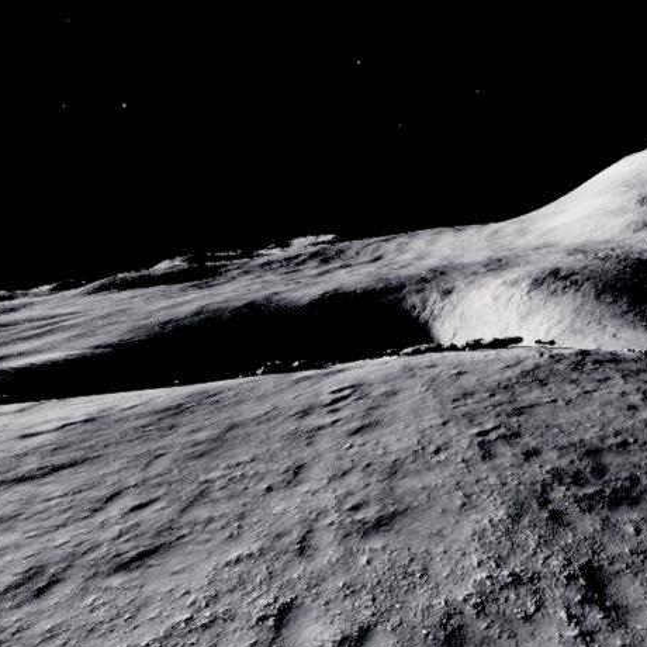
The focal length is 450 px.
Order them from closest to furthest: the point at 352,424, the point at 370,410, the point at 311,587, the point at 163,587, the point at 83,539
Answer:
the point at 311,587, the point at 163,587, the point at 83,539, the point at 352,424, the point at 370,410

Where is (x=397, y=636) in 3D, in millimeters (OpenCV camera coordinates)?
(892, 3770, 5233)

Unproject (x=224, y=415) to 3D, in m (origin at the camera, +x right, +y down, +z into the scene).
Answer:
(-3.16, 3.02, 14.49)

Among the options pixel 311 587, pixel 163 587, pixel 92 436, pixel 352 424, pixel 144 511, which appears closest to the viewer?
pixel 311 587

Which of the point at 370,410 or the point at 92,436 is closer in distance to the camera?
the point at 370,410

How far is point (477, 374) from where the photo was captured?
15.2 metres

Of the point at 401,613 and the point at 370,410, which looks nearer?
the point at 401,613

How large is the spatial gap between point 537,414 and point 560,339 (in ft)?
192

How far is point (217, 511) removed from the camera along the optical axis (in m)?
8.67

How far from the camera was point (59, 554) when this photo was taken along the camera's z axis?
804cm

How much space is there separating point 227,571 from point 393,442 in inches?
195

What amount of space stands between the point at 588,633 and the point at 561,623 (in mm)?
279

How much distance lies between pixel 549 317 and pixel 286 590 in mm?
72385

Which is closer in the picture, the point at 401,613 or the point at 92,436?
the point at 401,613

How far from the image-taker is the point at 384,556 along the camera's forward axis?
667cm

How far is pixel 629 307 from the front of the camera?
63300mm

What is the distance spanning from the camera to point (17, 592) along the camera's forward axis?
7.17m

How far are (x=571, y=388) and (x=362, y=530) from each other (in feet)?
28.8

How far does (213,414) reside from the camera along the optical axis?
48.6 feet

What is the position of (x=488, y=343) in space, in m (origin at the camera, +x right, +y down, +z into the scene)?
(8.05, 1.07, 21.52)

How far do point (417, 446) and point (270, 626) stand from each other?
540 centimetres

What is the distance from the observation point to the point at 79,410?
18.0m

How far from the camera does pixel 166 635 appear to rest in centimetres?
580
